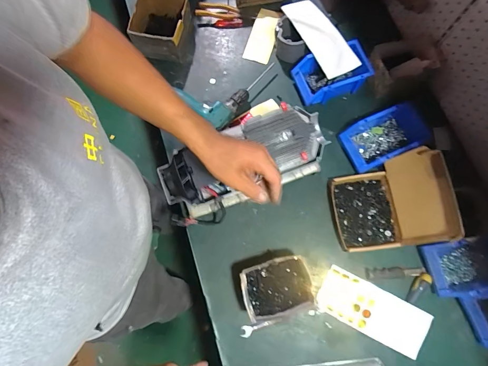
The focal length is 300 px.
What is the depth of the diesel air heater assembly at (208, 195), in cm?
67.7
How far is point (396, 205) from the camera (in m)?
0.592
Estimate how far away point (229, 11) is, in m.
0.874
